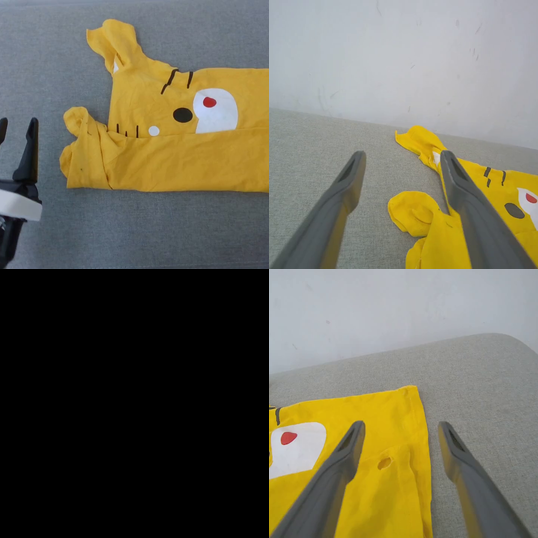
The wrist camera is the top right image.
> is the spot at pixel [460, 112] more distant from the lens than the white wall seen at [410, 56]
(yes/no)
yes
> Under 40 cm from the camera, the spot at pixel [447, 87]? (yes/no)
no
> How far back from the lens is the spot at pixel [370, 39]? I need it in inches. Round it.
18 in
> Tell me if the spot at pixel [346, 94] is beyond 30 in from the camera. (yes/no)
no
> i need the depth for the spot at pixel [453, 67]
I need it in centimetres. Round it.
54 cm
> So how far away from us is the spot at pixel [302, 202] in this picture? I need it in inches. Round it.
9 in
